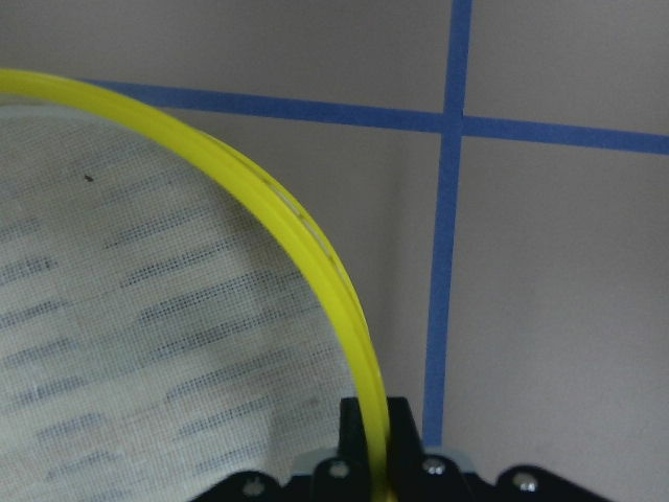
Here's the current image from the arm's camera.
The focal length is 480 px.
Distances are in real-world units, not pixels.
The spot at (336, 241) and the spot at (203, 470) are 11.6 centimeters apart.
In this image, the depth of the spot at (203, 470) is roughly 16.8 centimeters.
The camera sees the spot at (217, 135) at a depth of 23.5 centimeters.
Between the spot at (482, 260) and the spot at (571, 293), the distance is 4.8 centimeters.
From where the picture was taken, the spot at (336, 241) is about 23.7 centimeters away.
Looking at the spot at (551, 280) and the spot at (3, 185), the camera sits closer to the spot at (3, 185).
The spot at (482, 260) sits 24.0 centimeters from the camera.
